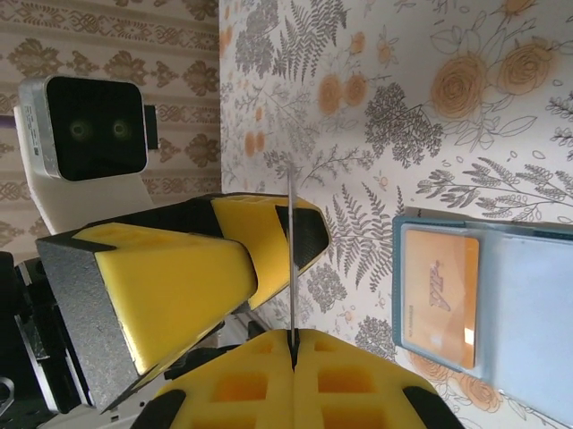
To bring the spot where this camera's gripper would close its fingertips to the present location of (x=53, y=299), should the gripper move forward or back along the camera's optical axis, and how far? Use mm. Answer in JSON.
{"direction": "forward", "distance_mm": 40}

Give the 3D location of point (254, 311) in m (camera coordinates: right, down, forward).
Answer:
(-0.057, 0.160, 0.576)

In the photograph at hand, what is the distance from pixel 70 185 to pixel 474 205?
0.227 metres

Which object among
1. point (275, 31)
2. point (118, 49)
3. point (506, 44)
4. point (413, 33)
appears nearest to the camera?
point (506, 44)

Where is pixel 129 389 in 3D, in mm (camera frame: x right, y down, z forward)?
(-45, 49, 98)

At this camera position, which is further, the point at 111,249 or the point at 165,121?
the point at 165,121

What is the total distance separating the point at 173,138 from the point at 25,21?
0.922 ft

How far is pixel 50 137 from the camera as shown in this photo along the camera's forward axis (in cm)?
13.7

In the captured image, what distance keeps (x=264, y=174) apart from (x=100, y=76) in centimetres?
36.5

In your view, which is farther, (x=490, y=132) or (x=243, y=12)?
(x=243, y=12)

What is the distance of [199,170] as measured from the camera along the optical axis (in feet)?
2.356

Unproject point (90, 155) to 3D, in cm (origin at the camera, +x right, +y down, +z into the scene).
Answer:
(-8.5, -2.5, 14.9)

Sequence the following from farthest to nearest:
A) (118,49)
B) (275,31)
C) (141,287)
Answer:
(118,49) → (275,31) → (141,287)

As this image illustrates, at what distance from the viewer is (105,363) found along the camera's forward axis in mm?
100

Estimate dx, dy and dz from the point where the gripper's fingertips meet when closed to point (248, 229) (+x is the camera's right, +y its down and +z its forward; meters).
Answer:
(-0.019, -0.029, 0.064)

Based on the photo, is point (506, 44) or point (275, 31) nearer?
point (506, 44)

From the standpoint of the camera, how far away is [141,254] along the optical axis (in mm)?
91

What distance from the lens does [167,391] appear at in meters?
0.062

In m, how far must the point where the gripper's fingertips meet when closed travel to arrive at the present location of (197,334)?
0.026

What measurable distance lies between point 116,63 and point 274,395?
2.298ft

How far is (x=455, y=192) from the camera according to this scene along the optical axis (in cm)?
23.5

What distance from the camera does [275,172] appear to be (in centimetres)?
47.2

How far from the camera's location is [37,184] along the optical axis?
147 mm

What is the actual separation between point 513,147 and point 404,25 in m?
0.128

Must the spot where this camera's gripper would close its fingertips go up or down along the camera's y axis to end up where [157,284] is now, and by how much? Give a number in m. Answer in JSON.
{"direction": "up", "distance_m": 0.017}

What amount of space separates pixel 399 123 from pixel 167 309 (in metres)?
0.236

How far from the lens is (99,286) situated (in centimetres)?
9.2
